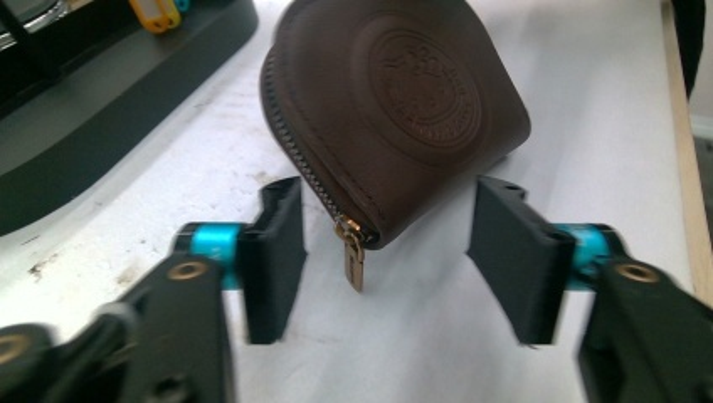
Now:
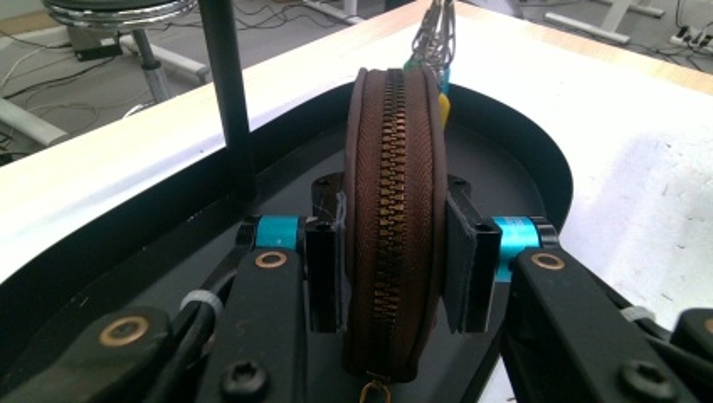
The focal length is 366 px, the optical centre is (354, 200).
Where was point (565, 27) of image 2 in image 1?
out of view
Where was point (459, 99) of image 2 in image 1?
out of view
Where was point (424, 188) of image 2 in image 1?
moved
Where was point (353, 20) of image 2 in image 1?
out of view
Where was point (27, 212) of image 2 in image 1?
out of view
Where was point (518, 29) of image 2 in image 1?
out of view
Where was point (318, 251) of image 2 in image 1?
on the gripper
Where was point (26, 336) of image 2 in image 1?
out of view
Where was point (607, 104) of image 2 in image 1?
out of view
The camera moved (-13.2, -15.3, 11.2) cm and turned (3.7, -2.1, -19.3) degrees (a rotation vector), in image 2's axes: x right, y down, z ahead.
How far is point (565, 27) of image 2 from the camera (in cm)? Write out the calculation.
In image 1: out of view, so can't triangulate
Depth by eye ≈ 226.5 cm
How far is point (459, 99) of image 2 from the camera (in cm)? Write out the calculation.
In image 1: out of view, so can't triangulate
Depth by eye ≈ 24.6 cm
